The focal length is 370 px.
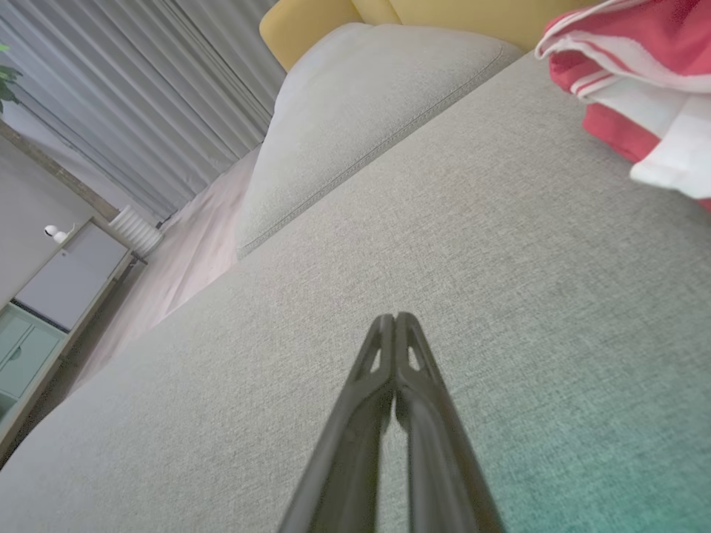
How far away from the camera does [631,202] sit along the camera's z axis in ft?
0.478

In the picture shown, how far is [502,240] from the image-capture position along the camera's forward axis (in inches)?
6.87

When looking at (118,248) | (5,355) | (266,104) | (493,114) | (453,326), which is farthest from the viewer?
(266,104)

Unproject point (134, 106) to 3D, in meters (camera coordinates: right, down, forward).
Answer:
(-1.877, -1.356, 3.368)

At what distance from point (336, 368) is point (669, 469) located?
138 mm

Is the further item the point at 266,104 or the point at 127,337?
the point at 266,104

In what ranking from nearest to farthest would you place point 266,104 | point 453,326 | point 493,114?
point 453,326, point 493,114, point 266,104

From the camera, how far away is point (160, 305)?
1.985 m

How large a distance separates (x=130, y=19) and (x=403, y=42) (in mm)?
3235

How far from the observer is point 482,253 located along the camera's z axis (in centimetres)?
17.7

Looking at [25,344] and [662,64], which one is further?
[25,344]

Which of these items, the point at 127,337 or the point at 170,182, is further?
the point at 170,182

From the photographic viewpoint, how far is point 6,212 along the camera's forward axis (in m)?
2.568

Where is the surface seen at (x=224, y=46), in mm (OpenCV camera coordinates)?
(-1054, -1779, 3176)

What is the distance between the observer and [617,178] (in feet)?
0.519

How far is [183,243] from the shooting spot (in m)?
2.674

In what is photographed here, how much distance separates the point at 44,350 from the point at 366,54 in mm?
2213

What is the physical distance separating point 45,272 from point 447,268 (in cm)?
277.2

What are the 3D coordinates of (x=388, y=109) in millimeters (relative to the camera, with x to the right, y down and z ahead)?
(49, -229, 549)

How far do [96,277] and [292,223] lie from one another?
268.2 cm

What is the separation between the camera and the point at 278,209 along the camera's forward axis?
592 mm

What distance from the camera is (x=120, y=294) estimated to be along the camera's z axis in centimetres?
282.7
